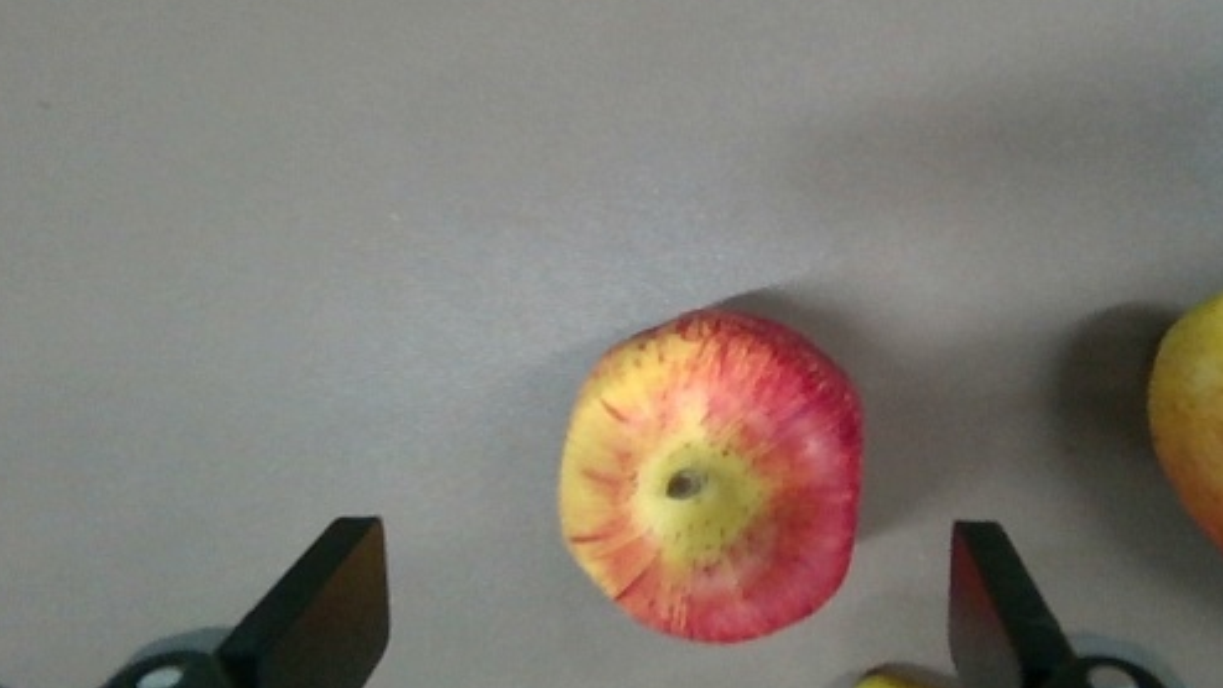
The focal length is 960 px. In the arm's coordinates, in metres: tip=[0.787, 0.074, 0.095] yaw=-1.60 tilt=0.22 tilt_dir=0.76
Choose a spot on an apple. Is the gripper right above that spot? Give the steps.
Apple: at (714, 476)
Going straight down, the gripper lands at: (704, 522)
Gap right in the picture ≈ 0.002 m
Gap up in the picture ≈ 0.009 m
Picture right, in the arm's axes = (cos(yaw), sin(yaw)) = (cos(-1.60), sin(-1.60)) = (-0.029, -1.000)
Picture up, in the arm's axes = (-sin(yaw), cos(yaw)) = (1.000, -0.029)
Move = gap right * picture right + gap up * picture up = 0.002 * (-0.029, -1.000) + 0.009 * (1.000, -0.029) = (0.009, -0.002) m
New position = tip + move = (0.787, 0.074) + (0.009, -0.002) = (0.796, 0.072) m
Distance to move = sqrt(0.009^2 + (-0.002)^2) = 0.009 m
Lined up (within 0.02 m)? 0.009 < 0.02, so yes
